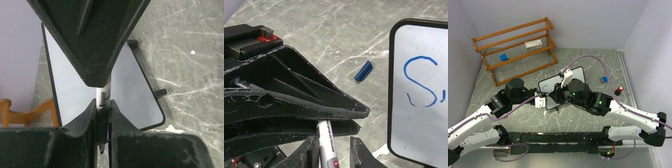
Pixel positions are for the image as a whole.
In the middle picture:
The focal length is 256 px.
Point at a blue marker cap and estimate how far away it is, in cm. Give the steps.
Pixel: (363, 71)
Endpoints: (356, 81), (371, 63)
Apparent size = √((371 - 356)² + (81 - 63)²) = 23 px
Physical size ≈ 4.3 cm
Distance = focal length × physical size / apparent size = 256 × 4.3 / 23 = 47.9 cm
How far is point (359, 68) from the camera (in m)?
0.476
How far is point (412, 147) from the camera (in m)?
0.362
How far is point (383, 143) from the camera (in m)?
0.423
